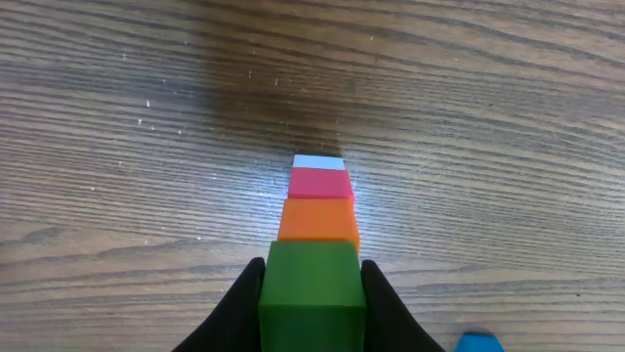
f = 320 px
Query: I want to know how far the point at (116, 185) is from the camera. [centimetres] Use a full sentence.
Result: The point at (116, 185) has a depth from the camera of 18 cm.
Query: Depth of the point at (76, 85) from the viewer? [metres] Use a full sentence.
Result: The point at (76, 85) sits 0.16 m from the camera.
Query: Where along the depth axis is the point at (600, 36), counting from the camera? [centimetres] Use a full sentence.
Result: The distance between the lens and the point at (600, 36) is 15 cm.
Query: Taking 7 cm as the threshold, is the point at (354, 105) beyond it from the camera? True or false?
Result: True.
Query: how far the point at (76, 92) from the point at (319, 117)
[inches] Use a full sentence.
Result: distance from the point at (76, 92) to the point at (319, 117) is roughly 5 in
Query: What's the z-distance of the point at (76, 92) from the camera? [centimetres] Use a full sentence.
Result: The point at (76, 92) sits 16 cm from the camera.
